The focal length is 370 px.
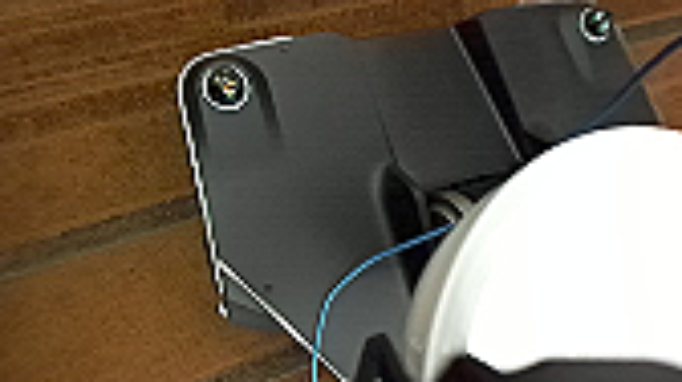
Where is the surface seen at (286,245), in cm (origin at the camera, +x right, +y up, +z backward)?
(-5.9, -5.9, -39.7)

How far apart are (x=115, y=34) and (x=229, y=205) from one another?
52.4 cm

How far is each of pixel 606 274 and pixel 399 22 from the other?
2.577 feet

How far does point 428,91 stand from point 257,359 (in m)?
0.546

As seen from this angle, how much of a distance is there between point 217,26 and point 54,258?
1.687 ft

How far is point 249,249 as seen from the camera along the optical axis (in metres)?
0.392

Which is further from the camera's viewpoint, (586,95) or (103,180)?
(103,180)

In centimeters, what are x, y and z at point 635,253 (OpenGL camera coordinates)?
(11.4, -2.4, -14.2)

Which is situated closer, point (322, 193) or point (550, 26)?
point (322, 193)

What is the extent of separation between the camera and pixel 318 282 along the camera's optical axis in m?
0.391

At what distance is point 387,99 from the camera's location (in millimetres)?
486

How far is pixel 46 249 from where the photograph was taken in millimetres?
633

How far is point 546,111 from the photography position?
50.5 centimetres

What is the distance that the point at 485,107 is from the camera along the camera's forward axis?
0.520 meters

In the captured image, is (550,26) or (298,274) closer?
(298,274)

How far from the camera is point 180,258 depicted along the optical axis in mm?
668

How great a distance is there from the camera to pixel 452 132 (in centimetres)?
49.5

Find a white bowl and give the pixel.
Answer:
[570, 253]
